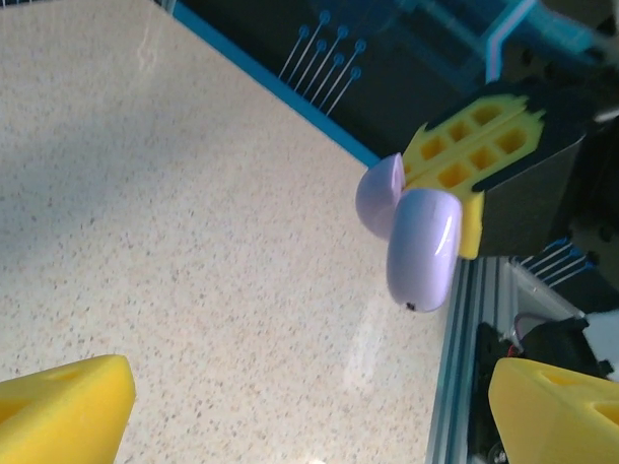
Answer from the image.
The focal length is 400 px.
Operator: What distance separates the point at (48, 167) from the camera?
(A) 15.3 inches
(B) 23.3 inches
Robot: A
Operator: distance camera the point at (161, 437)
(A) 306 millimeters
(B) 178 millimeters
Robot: A
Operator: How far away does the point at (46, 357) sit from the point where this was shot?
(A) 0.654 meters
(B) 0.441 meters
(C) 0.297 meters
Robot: C
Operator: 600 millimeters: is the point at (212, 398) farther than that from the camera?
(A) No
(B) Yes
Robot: A
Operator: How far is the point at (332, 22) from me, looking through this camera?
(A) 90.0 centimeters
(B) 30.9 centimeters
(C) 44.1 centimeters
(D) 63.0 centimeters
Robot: D
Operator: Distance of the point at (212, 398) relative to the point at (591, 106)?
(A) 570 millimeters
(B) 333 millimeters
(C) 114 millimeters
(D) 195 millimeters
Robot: B
